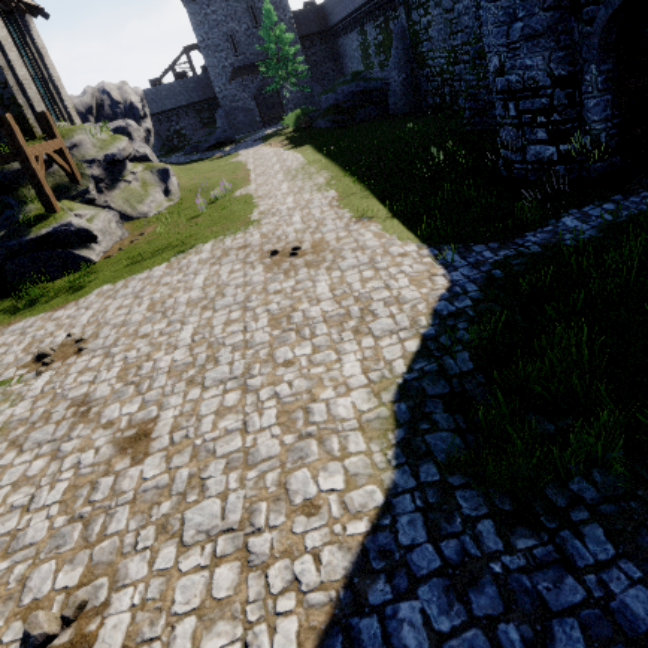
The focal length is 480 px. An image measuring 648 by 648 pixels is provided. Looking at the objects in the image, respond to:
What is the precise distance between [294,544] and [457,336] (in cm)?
372

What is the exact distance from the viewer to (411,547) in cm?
457

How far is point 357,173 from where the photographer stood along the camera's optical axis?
1775cm

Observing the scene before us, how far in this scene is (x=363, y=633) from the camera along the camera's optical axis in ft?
13.3

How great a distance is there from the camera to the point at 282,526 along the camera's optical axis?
511 cm

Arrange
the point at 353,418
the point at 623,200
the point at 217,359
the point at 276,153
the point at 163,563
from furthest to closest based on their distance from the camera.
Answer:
the point at 276,153 → the point at 623,200 → the point at 217,359 → the point at 353,418 → the point at 163,563

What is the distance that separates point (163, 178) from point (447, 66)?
16287mm

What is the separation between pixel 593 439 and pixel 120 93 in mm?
30231

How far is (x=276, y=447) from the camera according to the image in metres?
6.07

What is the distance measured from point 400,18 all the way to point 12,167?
24.1 m

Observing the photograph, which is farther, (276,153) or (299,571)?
(276,153)

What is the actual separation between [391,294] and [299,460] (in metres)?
3.96

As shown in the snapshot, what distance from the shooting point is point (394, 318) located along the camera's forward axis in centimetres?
808

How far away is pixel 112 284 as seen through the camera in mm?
13740

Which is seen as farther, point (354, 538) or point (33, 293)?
point (33, 293)

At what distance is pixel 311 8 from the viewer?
47.7 m

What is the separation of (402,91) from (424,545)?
103 feet

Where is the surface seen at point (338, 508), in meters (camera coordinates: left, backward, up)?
(-0.17, -5.09, -1.82)

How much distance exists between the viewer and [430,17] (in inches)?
958

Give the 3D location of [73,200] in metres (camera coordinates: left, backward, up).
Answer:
(9.33, -18.29, 4.74)

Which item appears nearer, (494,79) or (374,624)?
(374,624)

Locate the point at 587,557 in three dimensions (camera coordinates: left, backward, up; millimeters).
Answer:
(-2301, -4253, -1998)

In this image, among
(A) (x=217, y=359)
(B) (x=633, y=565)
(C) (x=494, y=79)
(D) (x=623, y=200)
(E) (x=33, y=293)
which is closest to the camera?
(B) (x=633, y=565)
